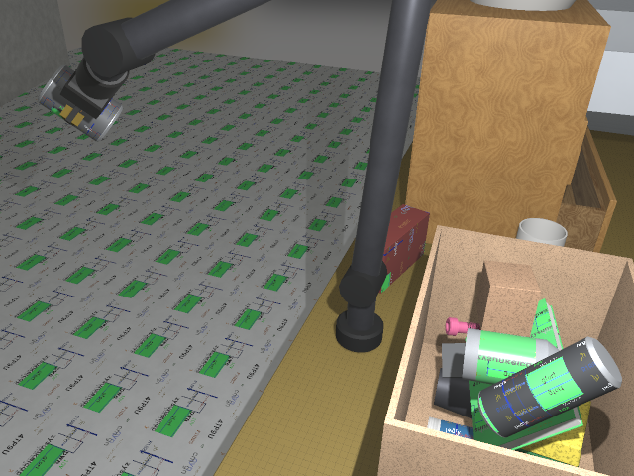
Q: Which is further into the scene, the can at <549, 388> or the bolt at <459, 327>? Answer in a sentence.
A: Between the can at <549, 388> and the bolt at <459, 327>, the more distant from the lens is the bolt.
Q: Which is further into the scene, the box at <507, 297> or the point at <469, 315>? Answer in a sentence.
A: Between the box at <507, 297> and the point at <469, 315>, the more distant from the lens is the point at <469, 315>.
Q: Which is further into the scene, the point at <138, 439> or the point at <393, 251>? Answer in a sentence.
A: Between the point at <138, 439> and the point at <393, 251>, the more distant from the lens is the point at <138, 439>.
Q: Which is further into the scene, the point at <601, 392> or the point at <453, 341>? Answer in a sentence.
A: Between the point at <601, 392> and the point at <453, 341>, the more distant from the lens is the point at <453, 341>.
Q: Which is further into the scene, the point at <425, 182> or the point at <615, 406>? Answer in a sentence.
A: Between the point at <425, 182> and the point at <615, 406>, the more distant from the lens is the point at <425, 182>.
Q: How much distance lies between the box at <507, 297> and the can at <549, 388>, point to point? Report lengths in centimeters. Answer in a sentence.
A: A string stretched from the box at <507, 297> to the can at <549, 388> would measure 15.7 centimetres.
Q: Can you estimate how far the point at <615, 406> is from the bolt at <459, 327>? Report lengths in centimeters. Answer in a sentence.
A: Measured in 3D, the distance from the bolt at <459, 327> to the point at <615, 406> is 20.6 centimetres.
